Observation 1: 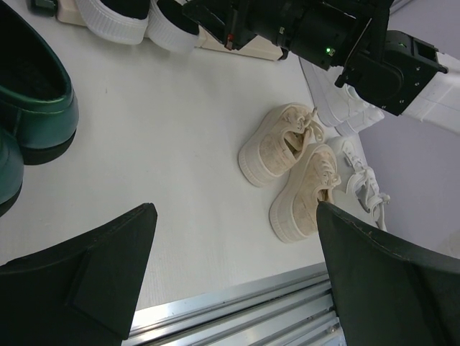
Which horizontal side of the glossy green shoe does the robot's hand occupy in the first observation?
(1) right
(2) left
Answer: 1
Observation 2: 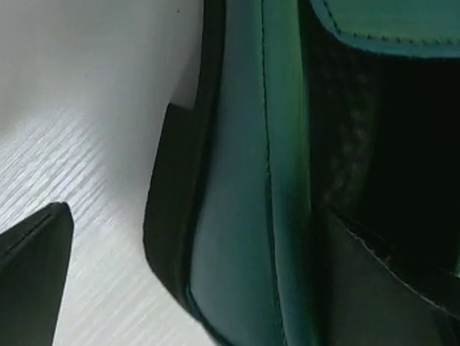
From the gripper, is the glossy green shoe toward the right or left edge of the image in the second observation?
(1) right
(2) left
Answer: 1
